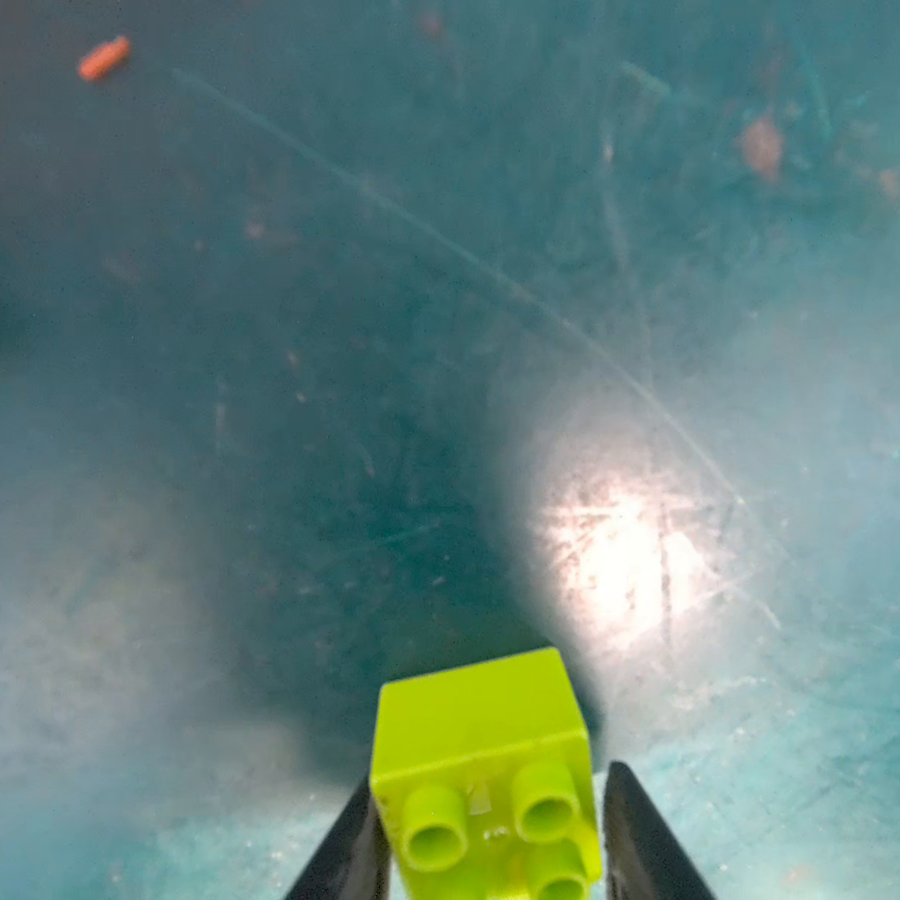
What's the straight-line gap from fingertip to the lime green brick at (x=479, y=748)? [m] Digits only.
0.026
